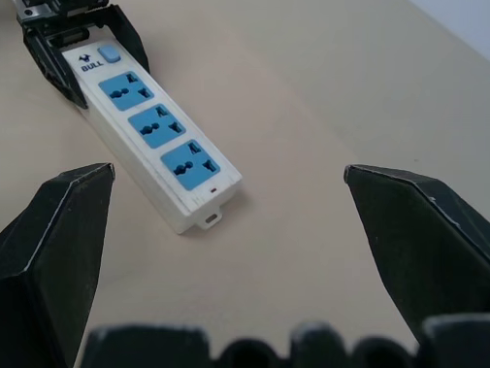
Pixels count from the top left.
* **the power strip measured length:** 18.5 centimeters
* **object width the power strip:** 6.3 centimeters
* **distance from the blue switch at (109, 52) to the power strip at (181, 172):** 12.5 centimeters
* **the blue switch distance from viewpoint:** 32.8 centimeters
